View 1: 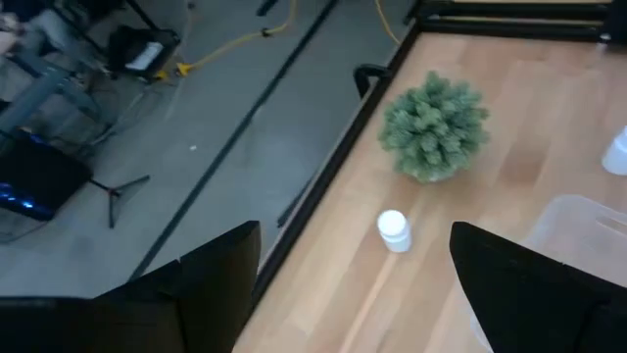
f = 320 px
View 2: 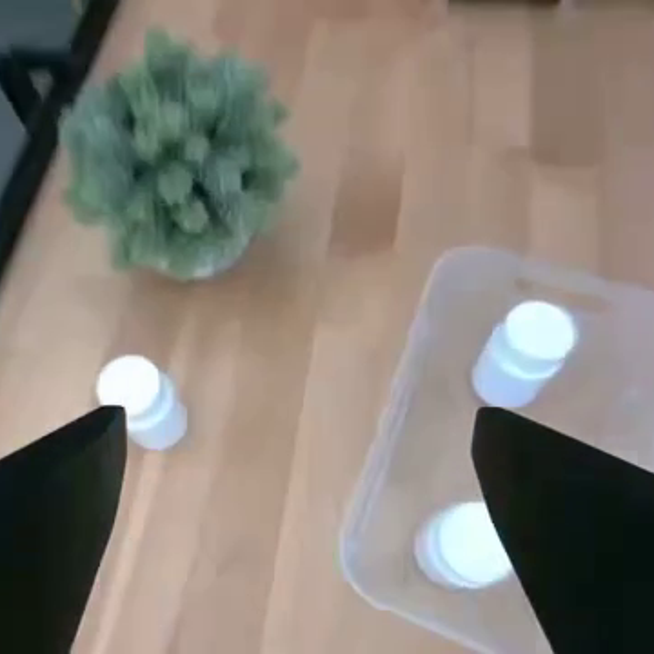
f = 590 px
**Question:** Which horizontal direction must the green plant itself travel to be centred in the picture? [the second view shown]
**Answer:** right

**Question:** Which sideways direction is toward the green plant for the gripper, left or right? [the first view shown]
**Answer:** right

